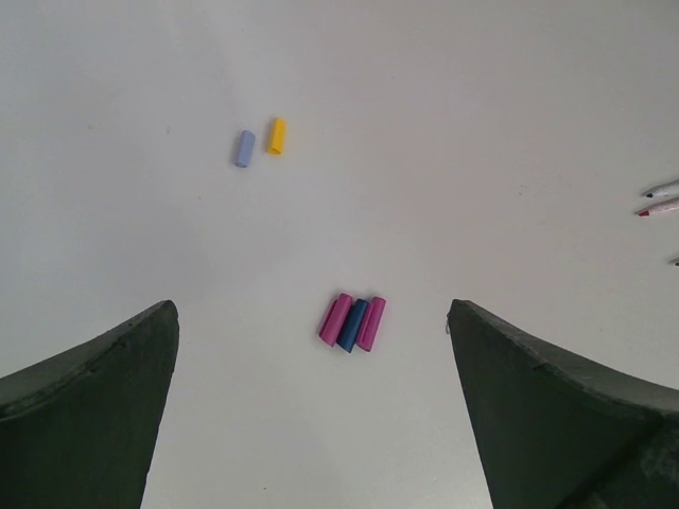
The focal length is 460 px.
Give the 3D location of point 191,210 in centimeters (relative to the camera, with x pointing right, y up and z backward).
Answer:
(-12.6, 3.7, -38.3)

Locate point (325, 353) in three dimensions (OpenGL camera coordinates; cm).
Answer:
(-1.1, -7.7, -35.3)

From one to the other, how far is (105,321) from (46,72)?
0.251 metres

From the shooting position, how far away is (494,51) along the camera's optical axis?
1.403 feet

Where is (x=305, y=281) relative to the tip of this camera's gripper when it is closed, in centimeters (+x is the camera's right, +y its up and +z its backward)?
(-2.0, -0.4, -21.9)

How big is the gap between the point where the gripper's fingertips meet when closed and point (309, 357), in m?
0.212

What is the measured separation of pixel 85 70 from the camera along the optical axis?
0.418 meters

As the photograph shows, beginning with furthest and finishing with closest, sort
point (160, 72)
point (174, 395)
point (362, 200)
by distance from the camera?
point (160, 72)
point (362, 200)
point (174, 395)

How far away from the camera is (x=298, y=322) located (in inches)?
14.13

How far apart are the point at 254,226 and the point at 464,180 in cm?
18.2

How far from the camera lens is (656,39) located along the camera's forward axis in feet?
1.418

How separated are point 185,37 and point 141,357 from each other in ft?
1.325

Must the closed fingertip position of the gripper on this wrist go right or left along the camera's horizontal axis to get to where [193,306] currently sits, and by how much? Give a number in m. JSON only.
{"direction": "left", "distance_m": 0.109}

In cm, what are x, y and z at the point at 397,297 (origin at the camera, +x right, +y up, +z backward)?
(4.6, -3.4, -36.5)

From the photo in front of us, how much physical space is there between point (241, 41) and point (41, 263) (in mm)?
268

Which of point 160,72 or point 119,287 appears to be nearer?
point 119,287

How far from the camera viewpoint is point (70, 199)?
0.383 meters

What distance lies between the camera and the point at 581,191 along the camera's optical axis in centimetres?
39.2

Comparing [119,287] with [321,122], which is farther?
[321,122]

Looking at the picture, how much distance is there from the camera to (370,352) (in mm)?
353

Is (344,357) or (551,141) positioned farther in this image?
(551,141)

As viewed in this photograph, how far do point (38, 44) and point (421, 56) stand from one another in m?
0.368

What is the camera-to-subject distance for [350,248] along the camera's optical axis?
1.232ft

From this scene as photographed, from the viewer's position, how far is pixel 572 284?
0.370 meters

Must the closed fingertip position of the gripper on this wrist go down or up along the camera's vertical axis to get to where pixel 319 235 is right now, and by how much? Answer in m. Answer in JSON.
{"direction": "up", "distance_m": 0.034}

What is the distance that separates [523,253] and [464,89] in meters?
0.159

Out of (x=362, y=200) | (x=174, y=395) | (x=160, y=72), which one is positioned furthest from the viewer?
(x=160, y=72)
